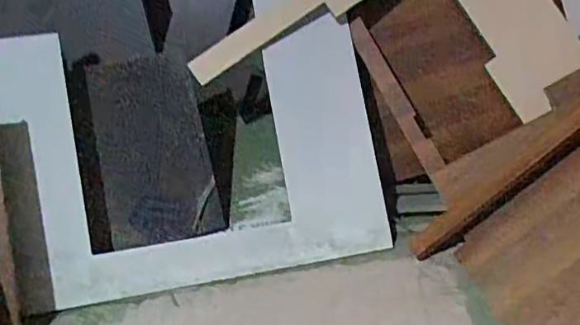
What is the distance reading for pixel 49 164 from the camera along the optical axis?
102.5 centimetres

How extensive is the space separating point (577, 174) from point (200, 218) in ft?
2.475

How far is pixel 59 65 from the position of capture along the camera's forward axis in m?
0.997

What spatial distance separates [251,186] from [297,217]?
0.382ft

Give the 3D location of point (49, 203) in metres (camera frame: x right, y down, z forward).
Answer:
(-0.424, 0.072, 1.027)

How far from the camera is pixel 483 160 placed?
1.215 m

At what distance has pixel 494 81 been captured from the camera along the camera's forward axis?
136.6 centimetres

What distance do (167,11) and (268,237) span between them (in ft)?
1.694

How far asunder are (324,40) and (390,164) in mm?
301

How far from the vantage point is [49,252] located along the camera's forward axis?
3.376ft

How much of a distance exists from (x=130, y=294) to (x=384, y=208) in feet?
1.815

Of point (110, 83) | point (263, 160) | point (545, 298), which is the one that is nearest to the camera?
point (545, 298)

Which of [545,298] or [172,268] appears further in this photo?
[172,268]

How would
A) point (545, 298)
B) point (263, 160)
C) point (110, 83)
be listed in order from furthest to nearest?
point (263, 160)
point (110, 83)
point (545, 298)

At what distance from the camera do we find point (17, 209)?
0.982 metres

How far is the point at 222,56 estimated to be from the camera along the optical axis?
4.278 feet

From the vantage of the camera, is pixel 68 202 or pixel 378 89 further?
pixel 378 89

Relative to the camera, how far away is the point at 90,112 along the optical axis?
108.1 cm

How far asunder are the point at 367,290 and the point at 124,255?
1.527ft

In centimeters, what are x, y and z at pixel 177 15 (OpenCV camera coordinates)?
(-23.8, -31.1, 122.5)

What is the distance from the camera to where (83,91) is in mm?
1051

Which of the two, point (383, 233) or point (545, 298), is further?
point (383, 233)

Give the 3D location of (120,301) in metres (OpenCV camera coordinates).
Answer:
(-0.311, 0.255, 1.065)
